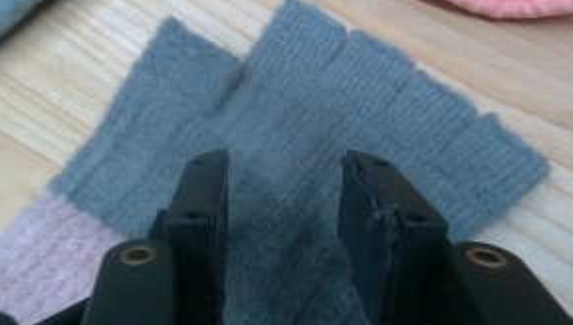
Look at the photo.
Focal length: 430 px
> Compare point (213, 26) with point (151, 199): which one is closer to the camera?
point (151, 199)
> Compare point (336, 74) with point (439, 252): which one is closer to the camera?
point (439, 252)
> Compare point (201, 282) with point (345, 113): which one is closer to the camera?
point (201, 282)
> What depth does the camera see point (379, 115) at? Measure in mm. Leave out the unit.
124
